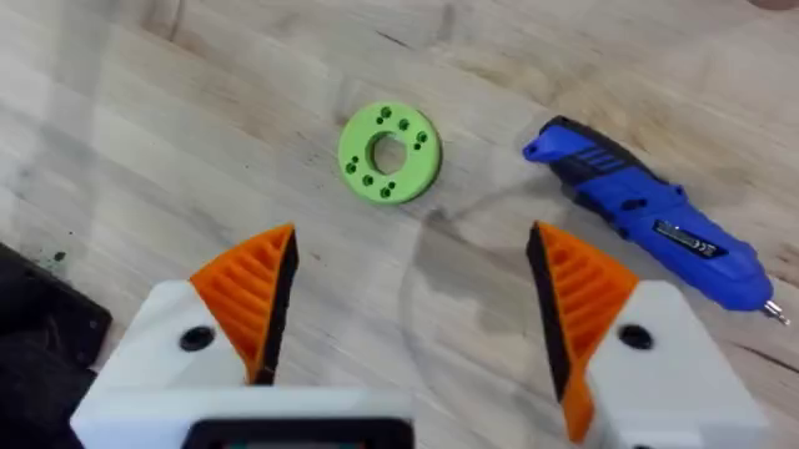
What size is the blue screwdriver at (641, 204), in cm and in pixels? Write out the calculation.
Physical span ~ 19.9 cm
Endpoints: (540, 134), (771, 295)
Apparent span = sqrt((771 - 540)**2 + (295 - 134)**2) = 282 px
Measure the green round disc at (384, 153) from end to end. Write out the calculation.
Physical span ~ 8.9 cm
Endpoints: (338, 153), (440, 153)
Apparent span = 440 - 338 = 102 px
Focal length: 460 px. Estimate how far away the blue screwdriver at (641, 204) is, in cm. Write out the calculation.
Depth = focal length * physical span / apparent span = 460 * 19.9 / 282 = 32.5 cm
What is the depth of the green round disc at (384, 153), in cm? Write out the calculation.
Depth = focal length * physical span / apparent span = 460 * 8.9 / 102 = 40.1 cm
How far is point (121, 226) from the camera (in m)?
0.482
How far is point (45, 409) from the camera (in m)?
0.487
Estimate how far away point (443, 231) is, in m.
0.408
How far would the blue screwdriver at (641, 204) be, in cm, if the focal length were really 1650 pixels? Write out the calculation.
Depth = focal length * physical span / apparent span = 1650 * 19.9 / 282 = 116.4 cm
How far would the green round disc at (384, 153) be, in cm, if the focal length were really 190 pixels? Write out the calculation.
Depth = focal length * physical span / apparent span = 190 * 8.9 / 102 = 16.6 cm
